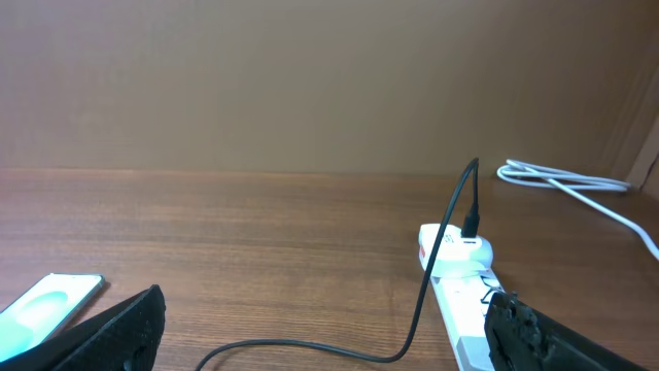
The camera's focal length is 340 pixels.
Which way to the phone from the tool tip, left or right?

Left

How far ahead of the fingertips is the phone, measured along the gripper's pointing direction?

0.166 meters

